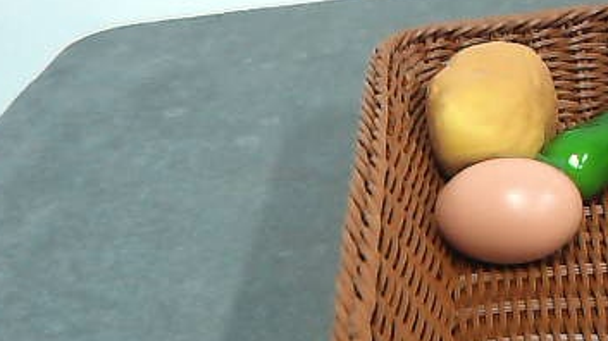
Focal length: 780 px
### Please work out how wide the egg is. A rough figure will do. Tell me briefly.
Somewhere near 6 cm.

### distance from camera to the green chili pepper? A rough figure will do. Tell me briefly.
Somewhere near 35 cm.

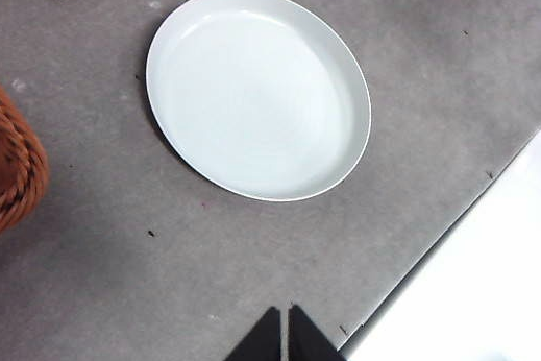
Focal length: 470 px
### Please work out how wide the white plate is. A rough figure will do. Tell me briefly.
Somewhere near 19 cm.

### distance from camera to the white plate? A rough figure will do. Tell me briefly.
Somewhere near 39 cm.

